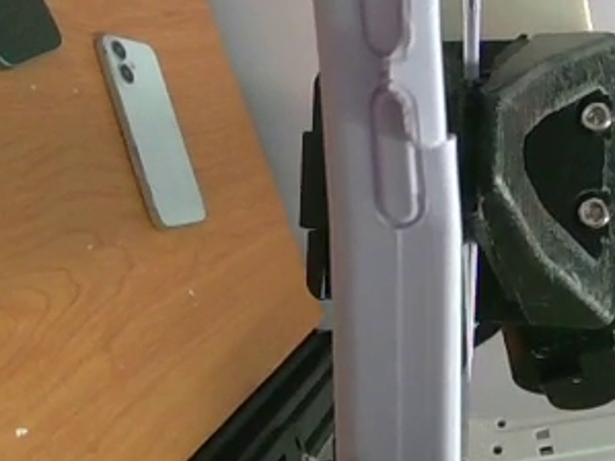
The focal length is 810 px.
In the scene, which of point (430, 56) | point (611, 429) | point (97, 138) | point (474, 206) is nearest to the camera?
point (430, 56)

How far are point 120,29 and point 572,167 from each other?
516mm

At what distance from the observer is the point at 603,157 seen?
167 mm

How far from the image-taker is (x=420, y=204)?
71 millimetres

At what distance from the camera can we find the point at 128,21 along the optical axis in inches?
25.13

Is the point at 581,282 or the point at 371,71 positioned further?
the point at 581,282

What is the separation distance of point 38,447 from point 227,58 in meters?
0.47

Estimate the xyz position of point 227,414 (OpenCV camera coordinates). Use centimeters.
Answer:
(-5.8, 13.5, 59.9)

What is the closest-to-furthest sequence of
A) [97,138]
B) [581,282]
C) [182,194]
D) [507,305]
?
1. [581,282]
2. [507,305]
3. [97,138]
4. [182,194]

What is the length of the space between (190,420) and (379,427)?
497 mm

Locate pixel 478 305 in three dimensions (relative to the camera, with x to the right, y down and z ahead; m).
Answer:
(0.040, 0.018, 0.186)

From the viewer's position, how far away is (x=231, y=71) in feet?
2.75

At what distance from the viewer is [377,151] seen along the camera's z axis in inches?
2.76

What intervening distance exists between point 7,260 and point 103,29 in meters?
0.23

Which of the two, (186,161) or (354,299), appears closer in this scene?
(354,299)

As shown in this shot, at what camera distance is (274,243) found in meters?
0.77

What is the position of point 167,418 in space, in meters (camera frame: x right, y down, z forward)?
(-0.089, 0.121, 0.531)

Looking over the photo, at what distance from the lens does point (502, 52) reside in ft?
0.61

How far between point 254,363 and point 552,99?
0.53 metres

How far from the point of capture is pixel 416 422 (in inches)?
2.92

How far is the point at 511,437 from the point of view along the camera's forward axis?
49.4 centimetres

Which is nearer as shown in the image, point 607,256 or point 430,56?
point 430,56

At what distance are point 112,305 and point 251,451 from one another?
6.51 inches
